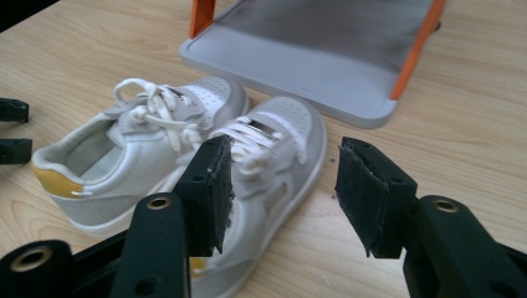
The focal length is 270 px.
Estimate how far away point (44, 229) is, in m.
0.206
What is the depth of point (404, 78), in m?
0.217
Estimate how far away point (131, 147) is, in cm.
16.3
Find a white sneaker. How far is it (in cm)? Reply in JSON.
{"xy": [119, 160], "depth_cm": 16.2}
